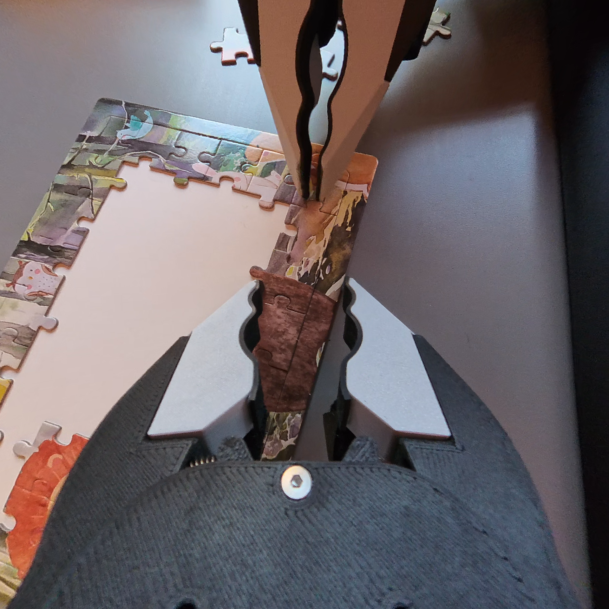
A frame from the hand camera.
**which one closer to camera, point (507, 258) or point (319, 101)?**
point (507, 258)

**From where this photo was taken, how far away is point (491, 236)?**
6.2 inches

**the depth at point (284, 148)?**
5.8 inches

